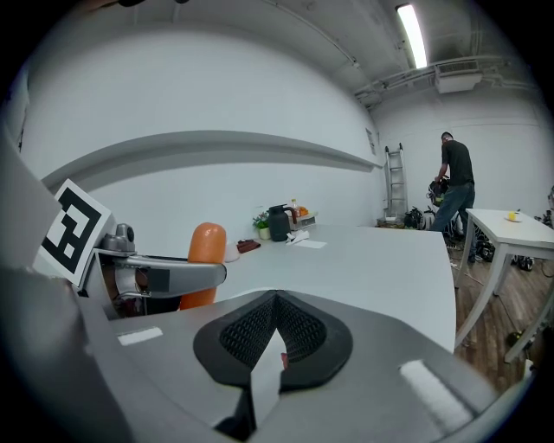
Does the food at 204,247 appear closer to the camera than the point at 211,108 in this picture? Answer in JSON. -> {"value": true}
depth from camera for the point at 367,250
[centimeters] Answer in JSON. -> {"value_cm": 45.6}
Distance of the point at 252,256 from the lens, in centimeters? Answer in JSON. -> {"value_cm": 63.5}
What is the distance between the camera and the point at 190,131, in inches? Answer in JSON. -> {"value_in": 22.3}
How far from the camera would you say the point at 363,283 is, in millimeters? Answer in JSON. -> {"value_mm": 295}
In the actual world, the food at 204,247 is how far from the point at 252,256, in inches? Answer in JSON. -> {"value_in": 20.5}
